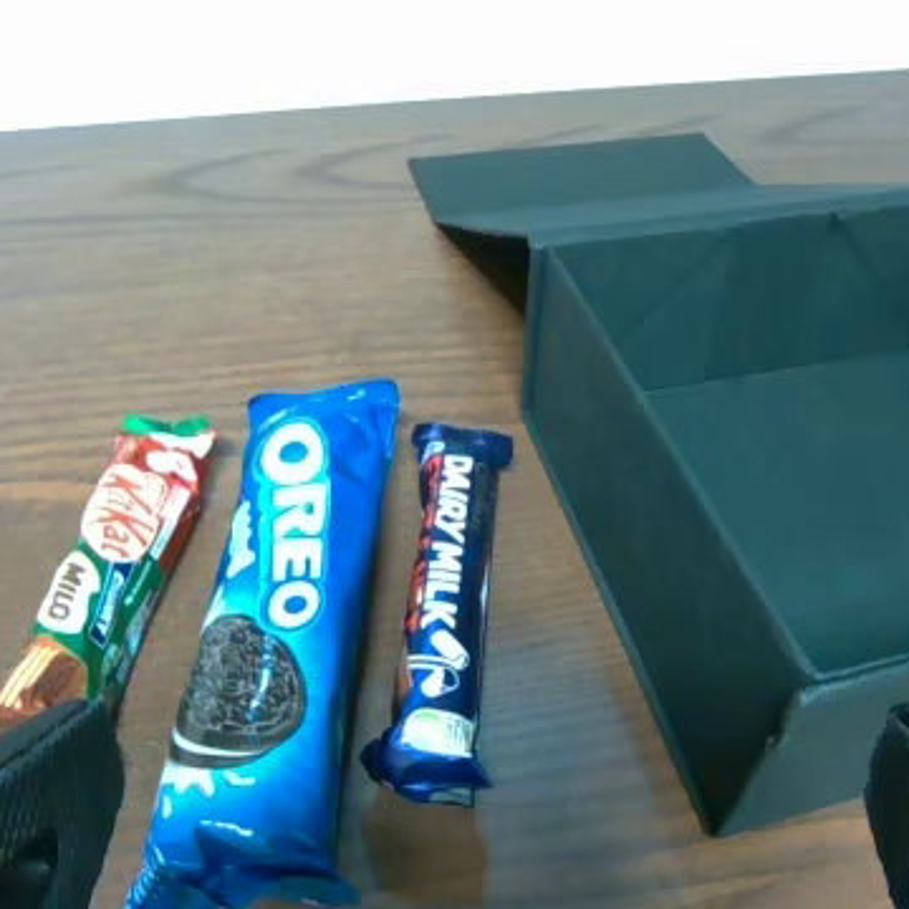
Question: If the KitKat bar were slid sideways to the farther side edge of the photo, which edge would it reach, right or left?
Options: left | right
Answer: right

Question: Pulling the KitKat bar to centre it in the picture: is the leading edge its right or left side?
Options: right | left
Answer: right

